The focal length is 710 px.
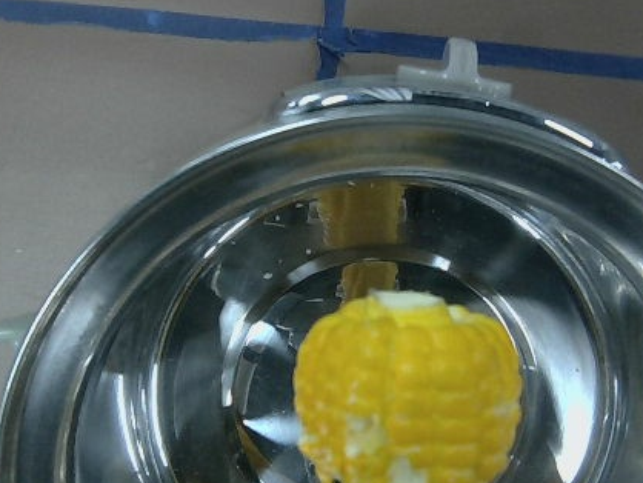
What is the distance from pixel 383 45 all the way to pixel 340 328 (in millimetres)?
193

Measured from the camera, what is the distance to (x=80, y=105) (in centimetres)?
32.3

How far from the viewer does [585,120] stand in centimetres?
31.6

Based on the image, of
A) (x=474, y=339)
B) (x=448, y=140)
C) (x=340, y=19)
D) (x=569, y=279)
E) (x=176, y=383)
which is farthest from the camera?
(x=340, y=19)

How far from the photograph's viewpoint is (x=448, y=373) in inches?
5.55

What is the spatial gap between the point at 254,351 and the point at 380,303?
0.15 m

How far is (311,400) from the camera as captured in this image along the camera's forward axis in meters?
0.15

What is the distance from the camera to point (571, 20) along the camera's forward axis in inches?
12.18

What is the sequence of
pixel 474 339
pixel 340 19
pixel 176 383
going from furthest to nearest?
1. pixel 340 19
2. pixel 176 383
3. pixel 474 339

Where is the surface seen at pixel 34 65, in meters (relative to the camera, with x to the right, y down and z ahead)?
(-0.126, -0.078, 0.321)

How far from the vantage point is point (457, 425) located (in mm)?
139

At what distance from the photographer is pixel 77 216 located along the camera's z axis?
13.08 inches

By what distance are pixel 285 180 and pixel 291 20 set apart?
0.14m

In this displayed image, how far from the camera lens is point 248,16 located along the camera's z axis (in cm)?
31.4

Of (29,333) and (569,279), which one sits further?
(569,279)

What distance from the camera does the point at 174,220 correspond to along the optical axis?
7.97 inches

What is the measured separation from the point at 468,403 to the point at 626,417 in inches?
5.87

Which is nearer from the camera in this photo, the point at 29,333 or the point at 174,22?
the point at 29,333

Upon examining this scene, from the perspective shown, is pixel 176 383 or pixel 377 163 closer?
pixel 377 163

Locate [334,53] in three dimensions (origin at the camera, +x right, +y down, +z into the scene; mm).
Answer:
(6, -83, 315)

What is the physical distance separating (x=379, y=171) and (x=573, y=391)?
0.14m

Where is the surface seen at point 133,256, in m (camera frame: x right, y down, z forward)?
(-0.053, 0.004, 0.204)

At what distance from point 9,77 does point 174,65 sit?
0.240 feet
